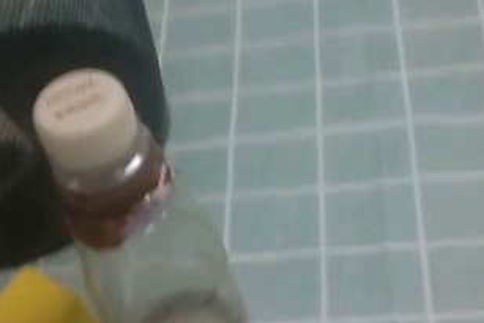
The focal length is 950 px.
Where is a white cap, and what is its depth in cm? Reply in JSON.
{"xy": [84, 112], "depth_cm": 31.7}
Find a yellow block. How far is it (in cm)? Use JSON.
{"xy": [38, 322], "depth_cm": 42.0}
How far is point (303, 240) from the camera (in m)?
0.47
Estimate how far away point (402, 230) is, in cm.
46.0
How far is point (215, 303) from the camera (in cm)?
39.3
